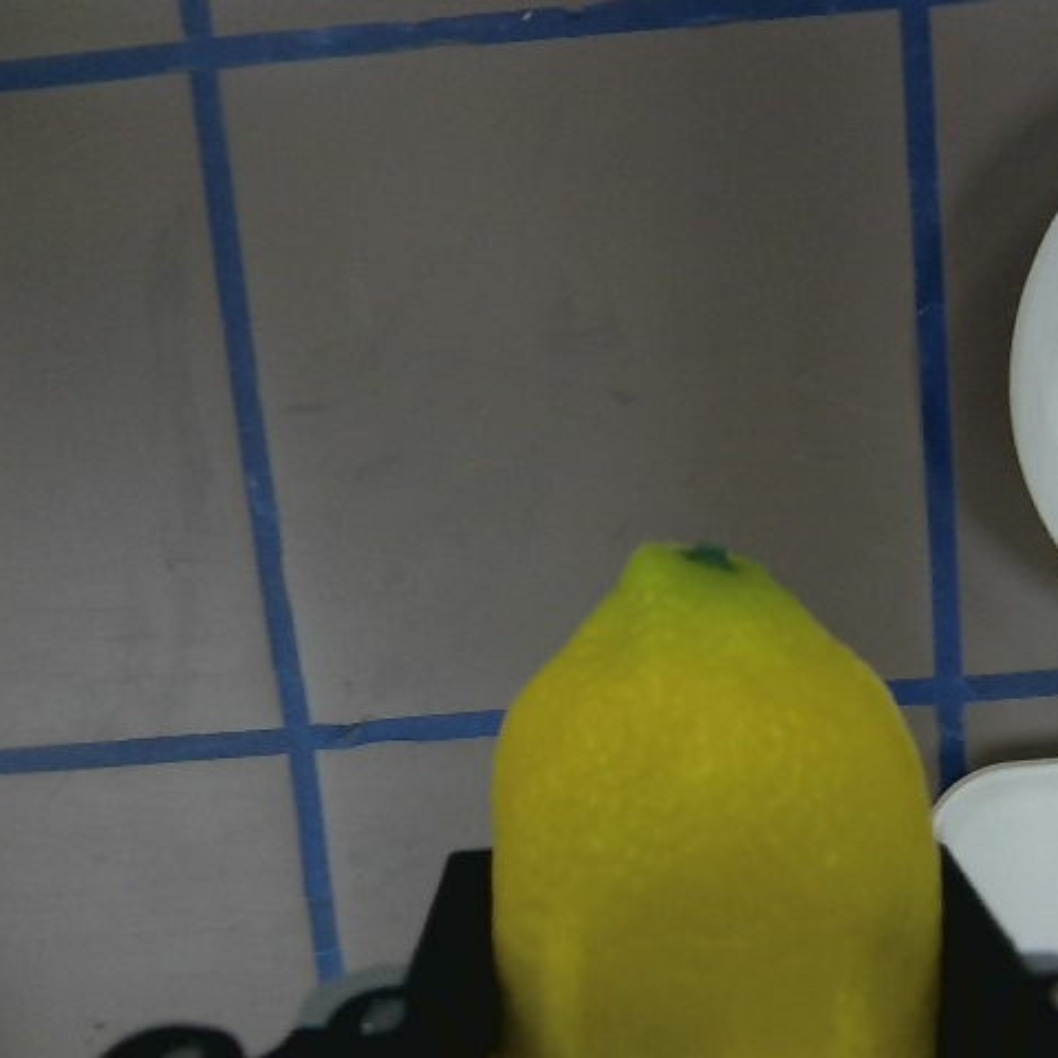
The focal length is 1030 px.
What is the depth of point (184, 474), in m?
0.363
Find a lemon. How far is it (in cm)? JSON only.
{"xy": [715, 854], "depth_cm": 11.8}
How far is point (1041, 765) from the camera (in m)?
0.372
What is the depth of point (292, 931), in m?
0.389
